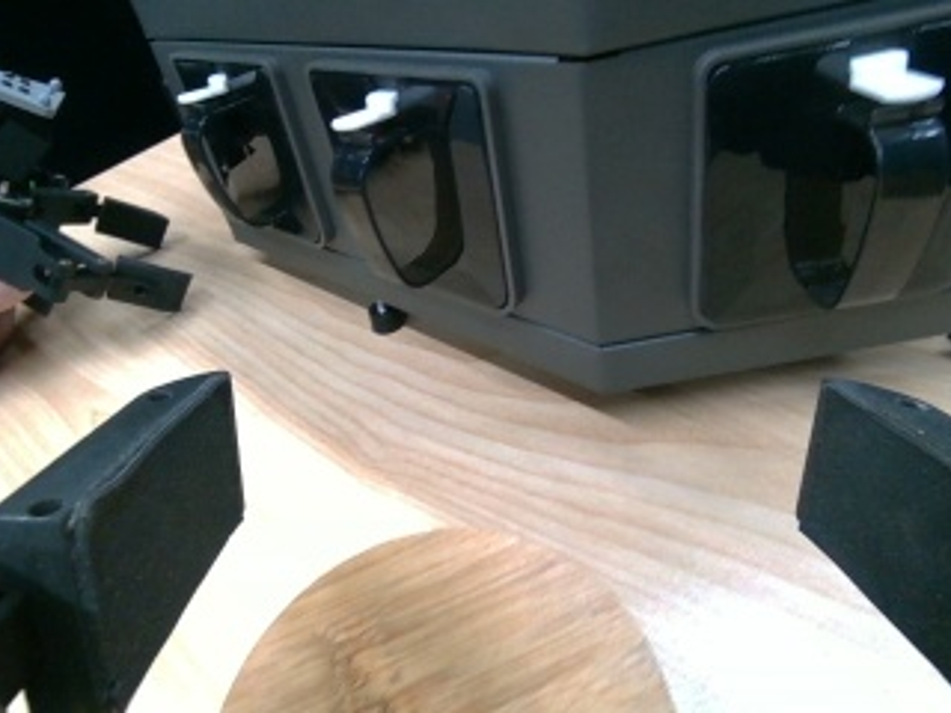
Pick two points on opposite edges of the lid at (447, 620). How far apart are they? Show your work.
Actual span ~ 5.8 cm
Edge pixels: (277, 620), (634, 620)
Apparent span = 634 - 277 = 357 px
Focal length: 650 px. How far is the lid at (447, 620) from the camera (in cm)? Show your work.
Distance from the camera = focal length * actual span / apparent span = 650 * 5.8 / 357 = 10.6 cm
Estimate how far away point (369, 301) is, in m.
0.333
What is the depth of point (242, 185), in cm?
28.3
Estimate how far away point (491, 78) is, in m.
0.176
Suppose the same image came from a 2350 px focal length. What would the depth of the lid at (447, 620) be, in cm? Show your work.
Distance from the camera = focal length * actual span / apparent span = 2350 * 5.8 / 357 = 38.2 cm
